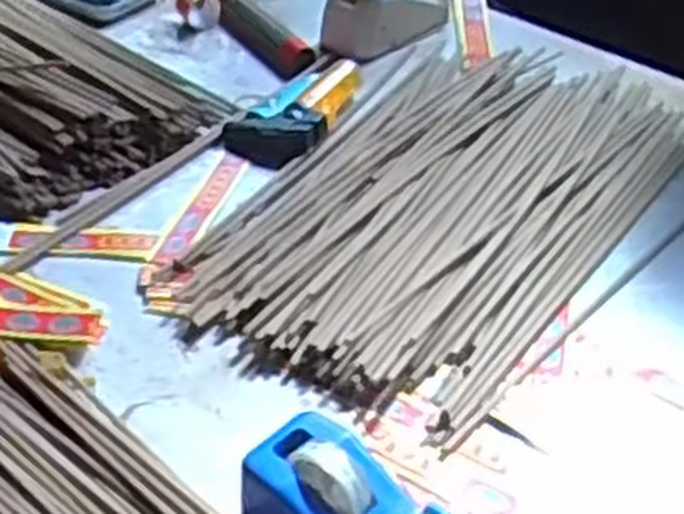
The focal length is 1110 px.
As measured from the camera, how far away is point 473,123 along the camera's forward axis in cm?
81.5

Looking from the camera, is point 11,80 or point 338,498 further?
point 11,80

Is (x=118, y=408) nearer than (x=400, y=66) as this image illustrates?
Yes

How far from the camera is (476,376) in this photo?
617 millimetres

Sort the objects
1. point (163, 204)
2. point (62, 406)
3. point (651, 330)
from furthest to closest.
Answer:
point (163, 204) > point (651, 330) > point (62, 406)

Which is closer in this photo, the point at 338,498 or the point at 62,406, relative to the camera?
the point at 338,498

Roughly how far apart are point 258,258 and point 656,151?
0.31 meters

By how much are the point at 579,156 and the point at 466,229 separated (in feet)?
0.42

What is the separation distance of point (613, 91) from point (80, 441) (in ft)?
1.66

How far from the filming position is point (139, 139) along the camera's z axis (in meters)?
0.78

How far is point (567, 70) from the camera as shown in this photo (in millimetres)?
890

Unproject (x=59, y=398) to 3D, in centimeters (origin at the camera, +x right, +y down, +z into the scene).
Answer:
(-15.4, 7.7, 59.4)

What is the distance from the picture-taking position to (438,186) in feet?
2.46

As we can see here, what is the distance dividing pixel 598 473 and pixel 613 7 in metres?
0.82

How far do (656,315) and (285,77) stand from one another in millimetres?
357

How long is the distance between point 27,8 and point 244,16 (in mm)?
188

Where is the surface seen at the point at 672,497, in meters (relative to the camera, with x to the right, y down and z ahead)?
(0.164, 0.120, 0.562)

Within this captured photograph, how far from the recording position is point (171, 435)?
576 millimetres

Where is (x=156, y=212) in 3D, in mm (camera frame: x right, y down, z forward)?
(-124, -30, 737)

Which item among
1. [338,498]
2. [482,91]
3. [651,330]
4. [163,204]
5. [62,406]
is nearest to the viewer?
[338,498]

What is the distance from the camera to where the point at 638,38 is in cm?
126.6

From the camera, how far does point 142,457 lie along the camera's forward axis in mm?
560

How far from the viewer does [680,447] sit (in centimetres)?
58.7
